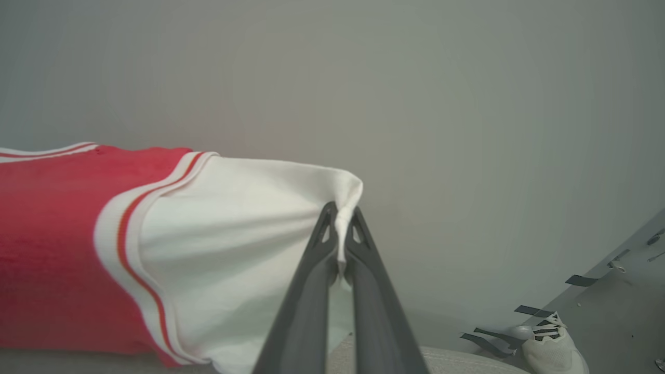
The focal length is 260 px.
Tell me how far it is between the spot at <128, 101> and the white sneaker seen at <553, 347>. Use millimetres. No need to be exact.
865
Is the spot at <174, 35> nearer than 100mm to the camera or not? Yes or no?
No.
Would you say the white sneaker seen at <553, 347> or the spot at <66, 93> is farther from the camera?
white sneaker seen at <553, 347>
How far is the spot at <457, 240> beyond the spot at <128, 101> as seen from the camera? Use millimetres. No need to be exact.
55
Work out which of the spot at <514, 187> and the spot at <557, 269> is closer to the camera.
spot at <514, 187>
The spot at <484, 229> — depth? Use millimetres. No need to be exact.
331
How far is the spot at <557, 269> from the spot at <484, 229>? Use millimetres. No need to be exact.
143
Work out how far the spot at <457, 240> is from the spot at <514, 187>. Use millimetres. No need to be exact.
100
